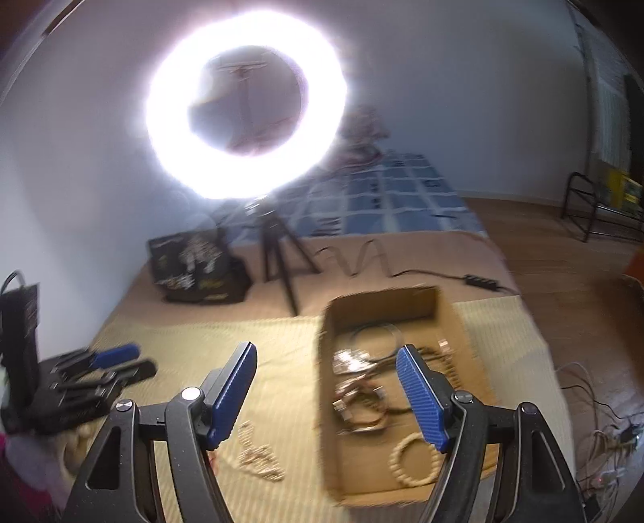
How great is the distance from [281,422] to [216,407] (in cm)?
24.3

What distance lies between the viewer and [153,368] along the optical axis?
171mm

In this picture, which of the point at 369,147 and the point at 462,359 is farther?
the point at 369,147

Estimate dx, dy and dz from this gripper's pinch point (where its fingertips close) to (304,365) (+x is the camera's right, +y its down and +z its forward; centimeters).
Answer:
(-2.8, 8.5, 20.5)

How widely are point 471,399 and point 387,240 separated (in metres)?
0.51

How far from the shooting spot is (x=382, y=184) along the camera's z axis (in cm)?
91.0

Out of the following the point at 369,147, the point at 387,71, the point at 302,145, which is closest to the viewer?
the point at 302,145

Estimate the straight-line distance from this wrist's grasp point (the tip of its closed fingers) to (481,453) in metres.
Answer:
0.09

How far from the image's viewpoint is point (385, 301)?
0.34m

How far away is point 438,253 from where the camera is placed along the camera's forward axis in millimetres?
485

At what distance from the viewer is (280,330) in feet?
1.29

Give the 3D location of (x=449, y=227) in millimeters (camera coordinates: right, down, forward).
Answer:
(327, -135, 577)

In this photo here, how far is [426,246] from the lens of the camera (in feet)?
1.69

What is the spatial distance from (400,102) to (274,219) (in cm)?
137.4

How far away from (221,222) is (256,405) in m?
0.77

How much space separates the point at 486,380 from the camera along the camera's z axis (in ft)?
0.67

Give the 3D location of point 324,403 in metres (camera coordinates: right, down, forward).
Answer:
(0.000, 0.130, 0.238)

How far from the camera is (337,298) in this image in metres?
0.34

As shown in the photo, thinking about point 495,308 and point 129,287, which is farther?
point 129,287

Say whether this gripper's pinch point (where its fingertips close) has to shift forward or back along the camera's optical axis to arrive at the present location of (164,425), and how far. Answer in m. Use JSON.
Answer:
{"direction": "back", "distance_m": 0.074}

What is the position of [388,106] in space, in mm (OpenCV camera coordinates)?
(393, -1061, 1206)

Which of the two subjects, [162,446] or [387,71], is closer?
[162,446]

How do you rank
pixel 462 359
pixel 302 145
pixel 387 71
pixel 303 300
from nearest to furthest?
1. pixel 462 359
2. pixel 302 145
3. pixel 303 300
4. pixel 387 71

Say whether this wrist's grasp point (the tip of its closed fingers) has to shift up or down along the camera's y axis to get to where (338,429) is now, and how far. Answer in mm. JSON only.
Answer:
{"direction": "down", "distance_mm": 135}

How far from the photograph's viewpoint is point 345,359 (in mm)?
323

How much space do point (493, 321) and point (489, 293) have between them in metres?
0.07

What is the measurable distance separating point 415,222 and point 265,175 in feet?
1.48
